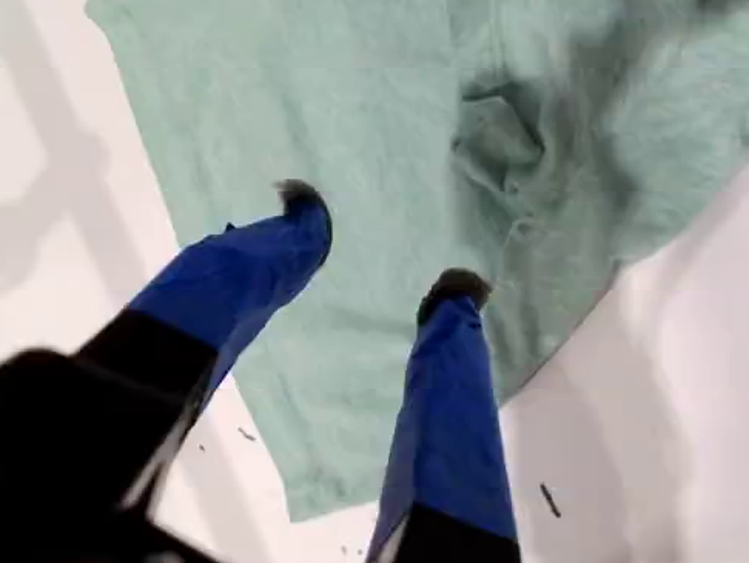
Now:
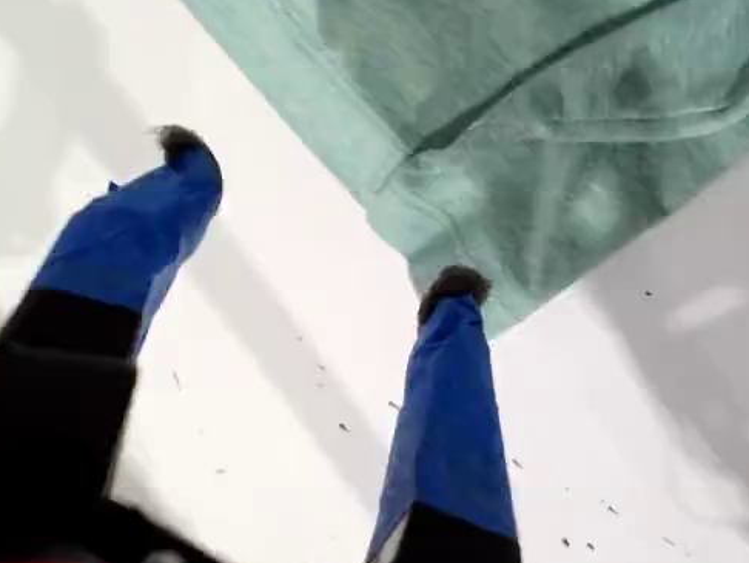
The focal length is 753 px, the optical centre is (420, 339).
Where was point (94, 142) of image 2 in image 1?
[88, 218]
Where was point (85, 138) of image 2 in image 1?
[82, 214]
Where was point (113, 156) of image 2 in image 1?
[99, 229]
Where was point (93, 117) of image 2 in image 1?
[93, 202]
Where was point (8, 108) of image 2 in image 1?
[31, 187]
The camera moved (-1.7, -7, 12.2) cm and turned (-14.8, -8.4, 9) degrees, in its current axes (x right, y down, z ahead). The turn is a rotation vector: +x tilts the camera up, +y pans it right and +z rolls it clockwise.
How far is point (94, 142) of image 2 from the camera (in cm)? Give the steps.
In image 1: (88, 218)
Lens distortion: small
Corrected for the turn = (88, 218) rotated by (14.8, 8.4, -9) degrees = (165, 66)
Disparity in y = 66 − 142 = -76 px
Pixels from centre = 66 − 339 = -273 px
Depth = (focal length × move down − pixels from centre × move ahead) ÷ disparity = (753 × (-7) − (-273) × 12.2) ÷ (-76) = (-5271 − (-3330.6)) ÷ (-76) = -1940.4 ÷ (-76) = 25.5 cm
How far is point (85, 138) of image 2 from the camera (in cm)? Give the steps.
In image 1: (82, 214)
Lens distortion: small
Corrected for the turn = (82, 214) rotated by (14.8, 8.4, -9) degrees = (159, 63)
Disparity in y = 63 − 138 = -75 px
Pixels from centre = 63 − 339 = -276 px
Depth = (focal length × move down − pixels from centre × move ahead) ÷ disparity = (753 × (-7) − (-276) × 12.2) ÷ (-75) = (-5271 − (-3367.2)) ÷ (-75) = -1903.8 ÷ (-75) = 25.4 cm
